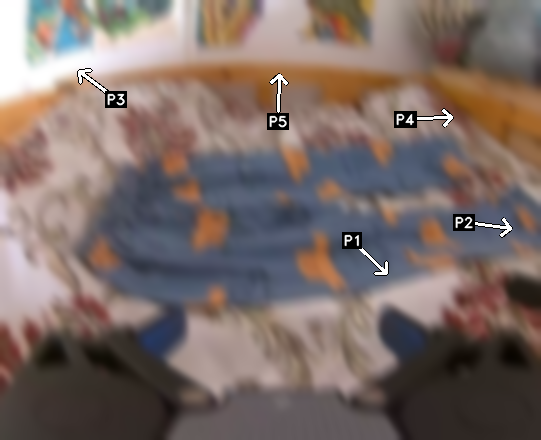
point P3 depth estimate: 27 inches.
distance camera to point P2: 14 inches.
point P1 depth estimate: 11 inches.
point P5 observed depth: 30 inches.
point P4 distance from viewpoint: 24 inches.
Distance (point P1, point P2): 10 inches.
